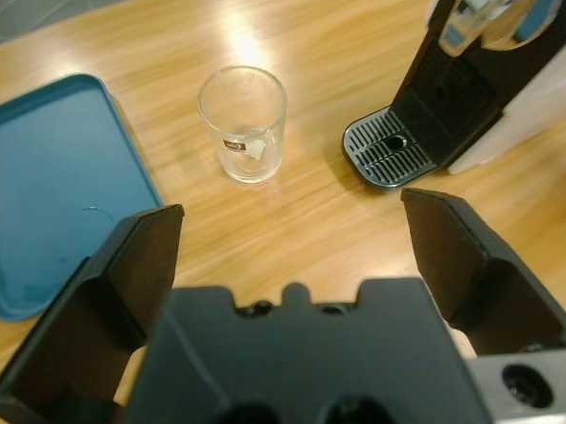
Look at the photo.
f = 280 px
Prompt: If you measured from the camera, would the point at column 76, row 96 or the point at column 373, row 161 be closer?
Response: The point at column 373, row 161 is closest.

Prompt: If you measured from the camera, would the point at column 563, row 89 or the point at column 357, row 185 be closer?
Response: The point at column 563, row 89 is closest.

Prompt: If you measured from the camera, would the point at column 208, row 274 or the point at column 19, row 11 be closer?
Response: The point at column 208, row 274 is closest.

